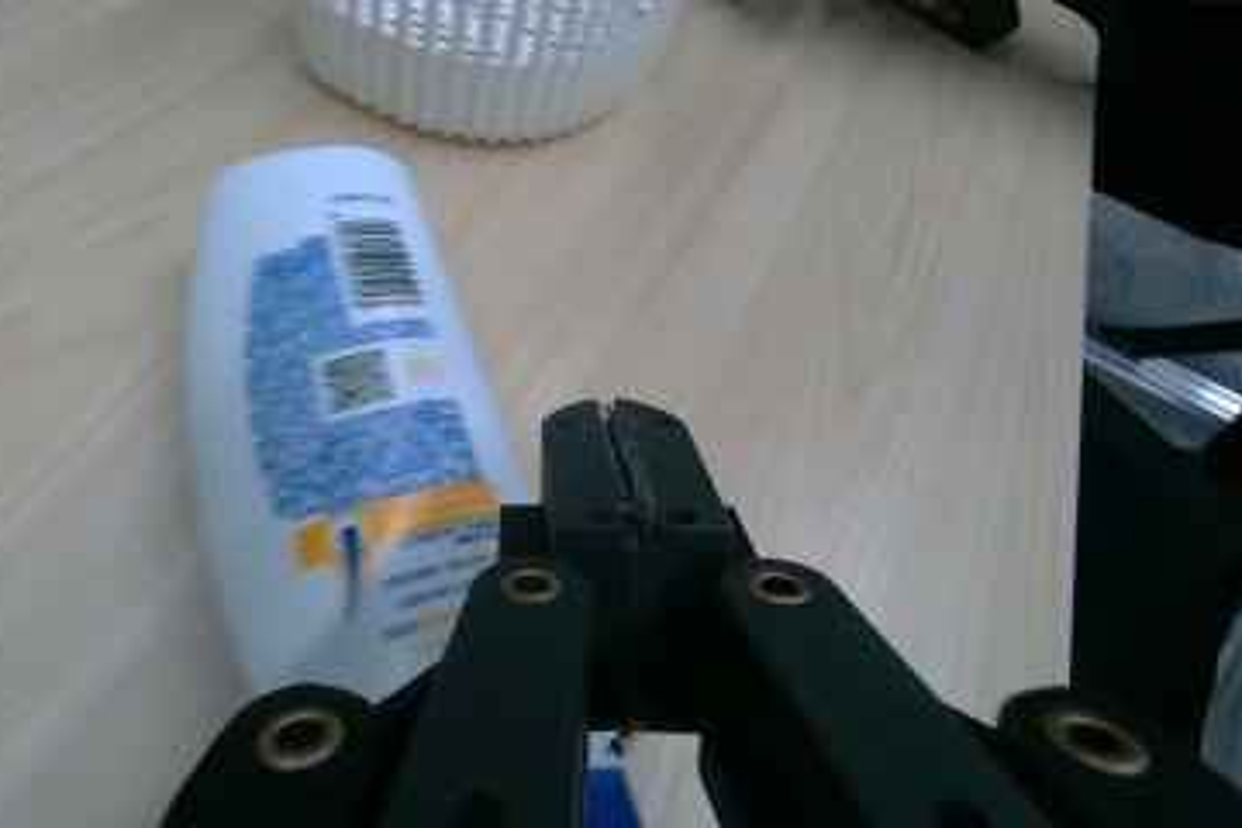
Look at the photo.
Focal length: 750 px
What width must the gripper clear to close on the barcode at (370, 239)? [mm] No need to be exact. roughly 14mm
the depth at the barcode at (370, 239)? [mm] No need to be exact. It's 161mm away.
